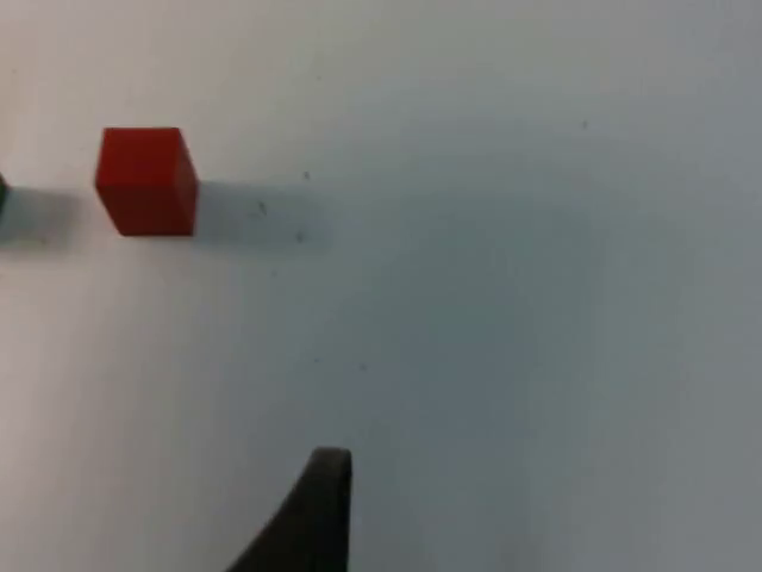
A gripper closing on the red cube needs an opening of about 6.8cm.
